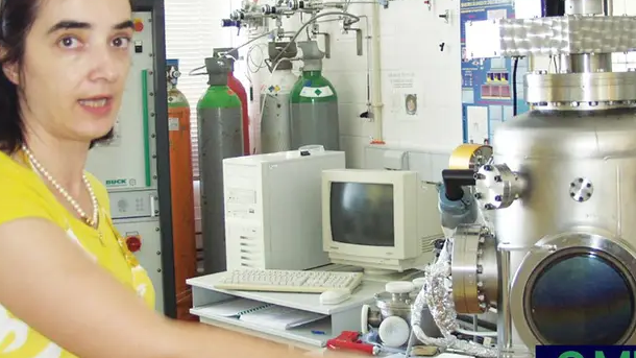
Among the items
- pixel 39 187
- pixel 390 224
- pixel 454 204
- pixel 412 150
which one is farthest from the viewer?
pixel 412 150

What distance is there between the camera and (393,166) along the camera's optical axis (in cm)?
395

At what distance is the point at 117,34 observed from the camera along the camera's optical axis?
1128 mm

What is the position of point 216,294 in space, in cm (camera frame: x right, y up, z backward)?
(-37, -42, -338)

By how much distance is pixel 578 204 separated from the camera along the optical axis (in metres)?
1.24

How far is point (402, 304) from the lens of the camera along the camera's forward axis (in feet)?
8.57

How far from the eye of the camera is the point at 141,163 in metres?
3.81

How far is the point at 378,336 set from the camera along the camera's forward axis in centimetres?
256

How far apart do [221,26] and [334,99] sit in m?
1.30

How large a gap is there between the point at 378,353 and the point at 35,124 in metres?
1.46

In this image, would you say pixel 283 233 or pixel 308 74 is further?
pixel 308 74

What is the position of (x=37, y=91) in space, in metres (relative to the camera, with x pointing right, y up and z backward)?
(-0.33, 0.10, -1.12)

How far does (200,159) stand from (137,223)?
72 cm

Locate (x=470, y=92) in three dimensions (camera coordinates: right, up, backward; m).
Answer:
(0.58, 0.33, -3.58)

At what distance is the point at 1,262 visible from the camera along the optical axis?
0.97m

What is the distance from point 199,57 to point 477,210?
326 centimetres

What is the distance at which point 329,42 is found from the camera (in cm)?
436

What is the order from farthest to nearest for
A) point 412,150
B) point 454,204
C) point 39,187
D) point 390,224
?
point 412,150 > point 390,224 > point 454,204 > point 39,187

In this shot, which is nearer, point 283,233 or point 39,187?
point 39,187

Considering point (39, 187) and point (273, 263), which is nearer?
point (39, 187)

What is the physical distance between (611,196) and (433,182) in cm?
220

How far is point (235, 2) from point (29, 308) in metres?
4.32

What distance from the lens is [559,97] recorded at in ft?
4.27
